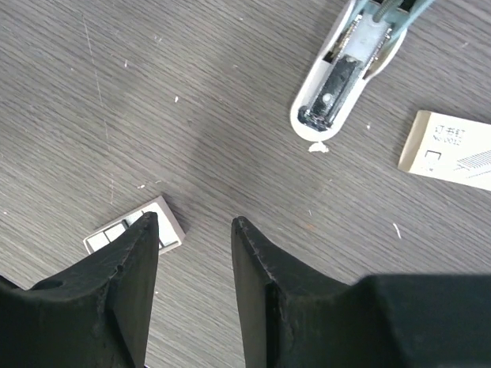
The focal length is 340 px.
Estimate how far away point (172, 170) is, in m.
0.202
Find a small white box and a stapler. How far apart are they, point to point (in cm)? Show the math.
Small white box: pixel (466, 152), depth ≈ 15.9 cm
Stapler: pixel (368, 31), depth ≈ 14.9 cm
Difference in the image plane ≈ 7.3 cm
Depth difference = 15.9 - 14.9 = 1.0 cm
Straight-line distance = √(difference in the image plane² + depth difference²) = √(7.3² + 1.0²) = 7.4 cm
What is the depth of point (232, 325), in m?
0.222
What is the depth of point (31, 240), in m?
0.231
